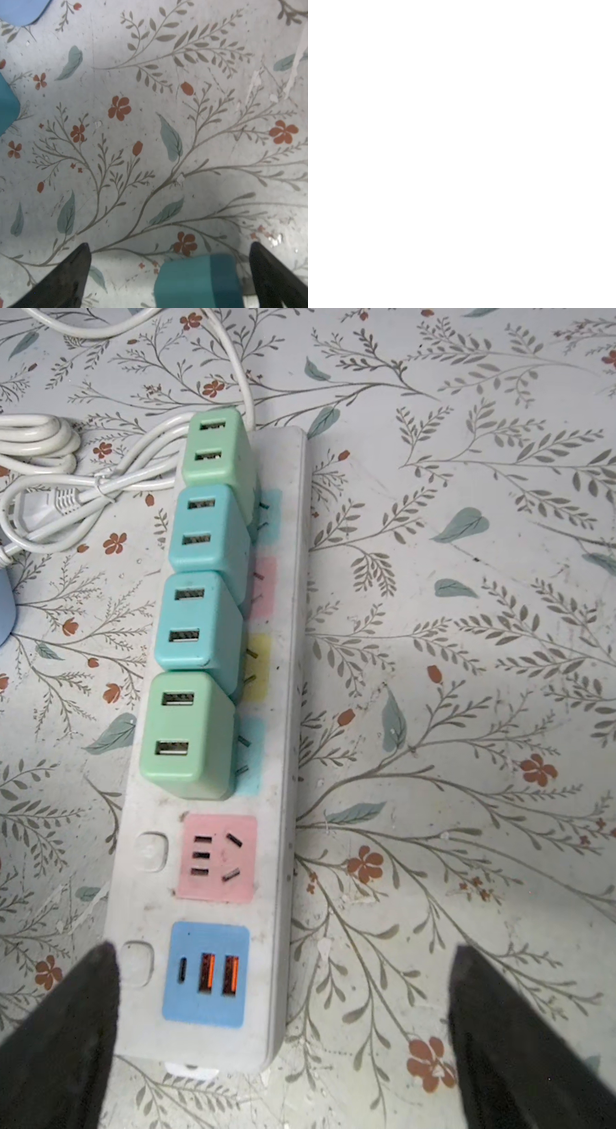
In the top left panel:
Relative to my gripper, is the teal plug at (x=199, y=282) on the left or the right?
right
